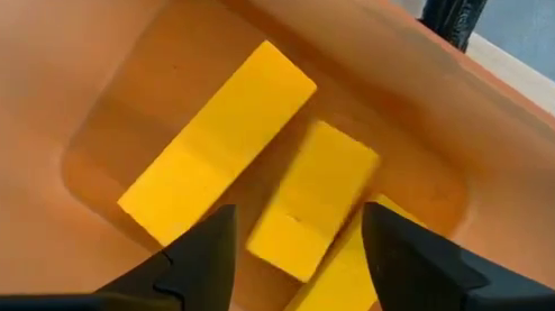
Laterally, the orange bin at (x=36, y=121) lies away from the gripper tips by 107 mm left.
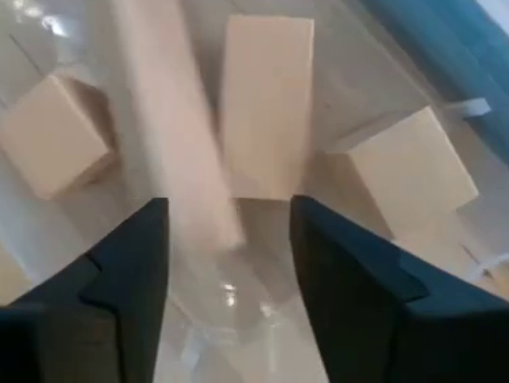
Laterally, the tan bar at (x=158, y=97) lies away from the gripper tips by 22 mm left.
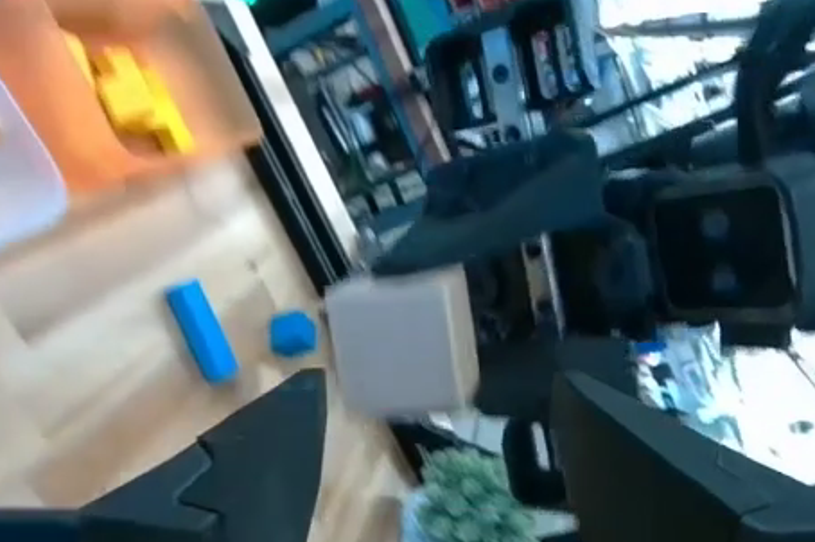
Laterally, the orange bin at (x=88, y=103) lies away from the gripper tips by 185 mm left.
